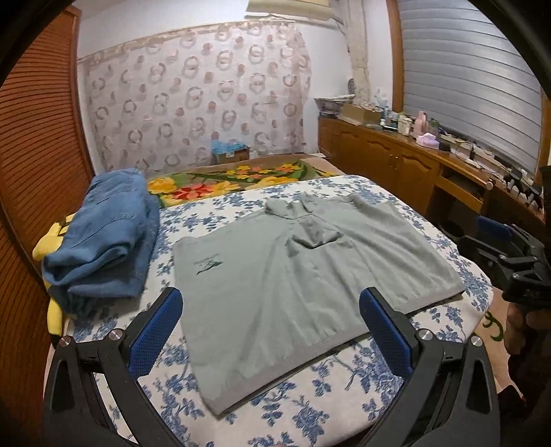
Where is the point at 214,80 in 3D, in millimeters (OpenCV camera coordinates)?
(-448, -1203, 1338)

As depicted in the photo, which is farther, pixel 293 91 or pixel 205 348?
pixel 293 91

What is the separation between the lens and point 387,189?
4.039 feet

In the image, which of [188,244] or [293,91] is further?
[293,91]

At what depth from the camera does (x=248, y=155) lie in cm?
161.9

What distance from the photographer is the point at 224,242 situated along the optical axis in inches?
11.43

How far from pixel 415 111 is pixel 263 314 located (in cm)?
177.7

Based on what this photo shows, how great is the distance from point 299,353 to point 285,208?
240mm

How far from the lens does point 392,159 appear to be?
1121 millimetres

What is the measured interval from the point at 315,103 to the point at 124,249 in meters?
1.990

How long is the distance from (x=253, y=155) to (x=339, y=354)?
181.5 centimetres

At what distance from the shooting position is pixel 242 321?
0.195 metres

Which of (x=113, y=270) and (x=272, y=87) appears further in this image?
(x=272, y=87)

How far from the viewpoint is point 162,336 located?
0.253 feet

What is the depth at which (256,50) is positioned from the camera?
1262mm

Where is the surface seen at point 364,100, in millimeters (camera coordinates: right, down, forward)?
(815, -1138, 1471)

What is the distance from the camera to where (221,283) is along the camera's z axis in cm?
23.4
